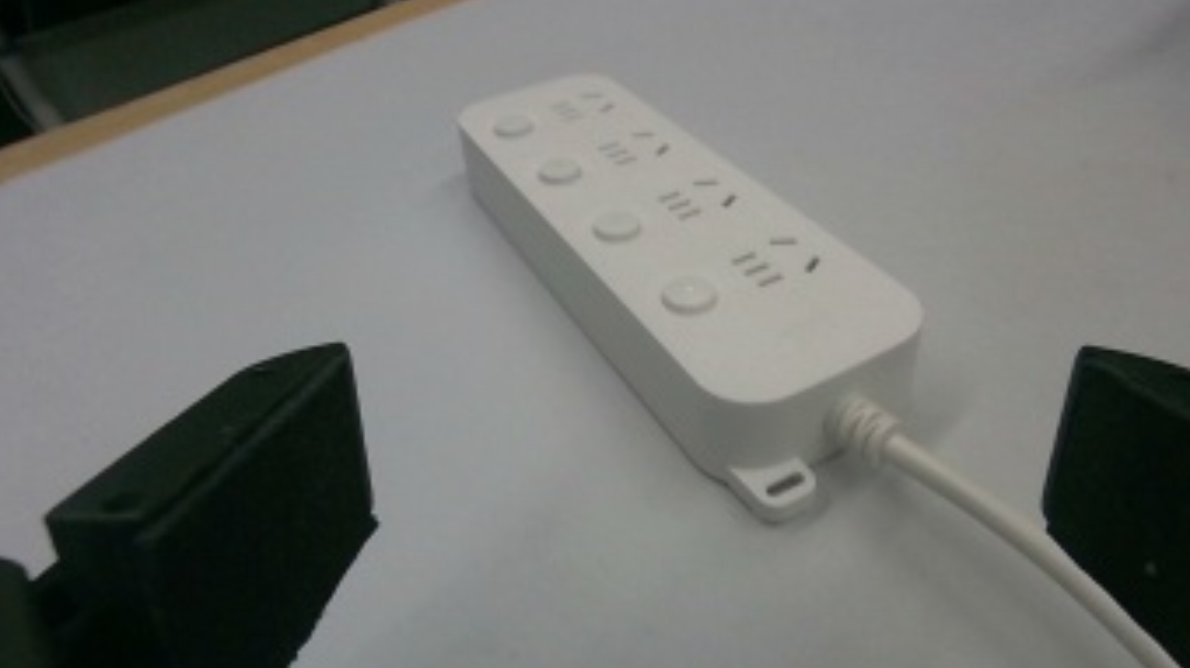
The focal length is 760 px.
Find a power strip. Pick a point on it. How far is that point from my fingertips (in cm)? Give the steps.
Where the fingertips would meet: pixel (720, 456), depth ≈ 11.2 cm
Power strip: pixel (750, 323), depth ≈ 19.7 cm
Forward = object depth - fingertip depth = 19.7 - 11.2 = 8.5 cm
Right of the fingertips ≈ 1.6 cm
Down from the fingertips ≈ -3.0 cm
Straight-line distance = √(forward² + right² + down²) = √(8.5² + 1.6² + (-3.0)²) = 9.2 cm
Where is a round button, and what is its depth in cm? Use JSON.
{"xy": [691, 299], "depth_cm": 20.4}
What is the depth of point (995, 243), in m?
0.267
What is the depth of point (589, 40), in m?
0.436
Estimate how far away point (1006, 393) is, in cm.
21.4
